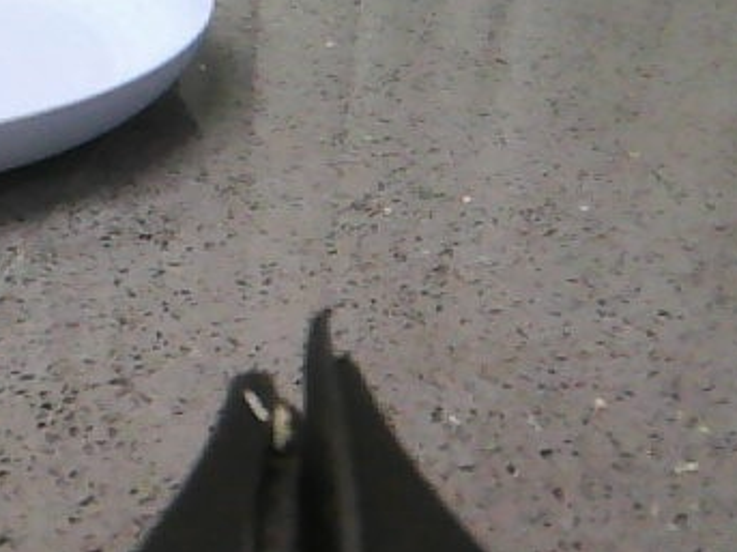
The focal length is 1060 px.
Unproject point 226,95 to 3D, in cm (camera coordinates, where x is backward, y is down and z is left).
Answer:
(-36.3, -6.3, 4.9)

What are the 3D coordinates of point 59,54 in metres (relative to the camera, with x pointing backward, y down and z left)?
(-0.366, -0.079, 0.111)

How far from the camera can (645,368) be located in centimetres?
25.9

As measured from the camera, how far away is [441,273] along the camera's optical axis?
28.3cm

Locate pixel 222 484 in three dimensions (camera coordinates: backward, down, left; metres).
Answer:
(-0.090, 0.017, 0.012)

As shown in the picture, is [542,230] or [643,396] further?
[542,230]

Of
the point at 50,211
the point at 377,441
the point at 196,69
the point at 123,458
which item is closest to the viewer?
the point at 377,441

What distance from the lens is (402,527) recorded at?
3.29 inches

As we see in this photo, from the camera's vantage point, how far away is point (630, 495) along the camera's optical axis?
0.224 metres

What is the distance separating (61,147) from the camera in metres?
0.288

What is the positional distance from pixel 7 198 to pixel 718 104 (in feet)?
0.839

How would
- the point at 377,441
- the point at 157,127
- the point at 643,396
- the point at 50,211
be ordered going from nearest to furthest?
the point at 377,441, the point at 643,396, the point at 50,211, the point at 157,127

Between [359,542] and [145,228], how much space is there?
21.5 cm

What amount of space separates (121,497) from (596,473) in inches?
3.78

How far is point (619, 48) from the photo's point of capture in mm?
437

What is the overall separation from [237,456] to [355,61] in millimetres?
322

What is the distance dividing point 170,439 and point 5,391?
39 mm

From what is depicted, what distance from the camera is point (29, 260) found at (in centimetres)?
26.8

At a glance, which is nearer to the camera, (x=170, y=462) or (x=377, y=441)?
(x=377, y=441)

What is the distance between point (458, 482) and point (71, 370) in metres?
0.087

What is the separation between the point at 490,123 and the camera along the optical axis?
36.3 cm

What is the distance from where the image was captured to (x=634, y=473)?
230 millimetres

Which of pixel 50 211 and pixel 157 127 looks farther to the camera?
pixel 157 127
